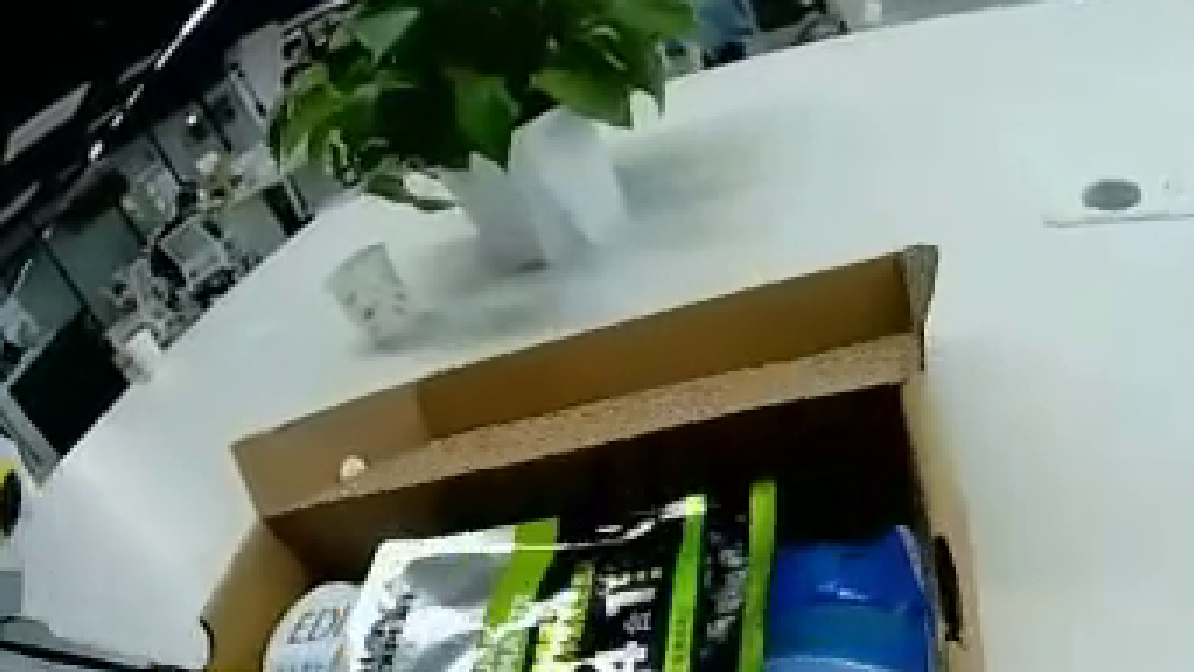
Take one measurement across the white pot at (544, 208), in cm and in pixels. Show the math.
Actual size ≈ 13.6 cm
Edges: (478, 232), (609, 157)
Size in pixels = √((609 - 478)² + (232 - 157)²) = 151 px
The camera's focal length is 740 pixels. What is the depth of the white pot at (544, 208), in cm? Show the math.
Distance from the camera = focal length · actual size / size in pixels = 740 · 13.6 / 151 = 66.6 cm
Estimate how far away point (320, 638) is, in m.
0.263
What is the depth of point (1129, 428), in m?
0.255
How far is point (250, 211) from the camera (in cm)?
471.4
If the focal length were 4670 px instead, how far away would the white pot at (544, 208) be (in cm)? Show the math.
Distance from the camera = focal length · actual size / size in pixels = 4670 · 13.6 / 151 = 420.6 cm
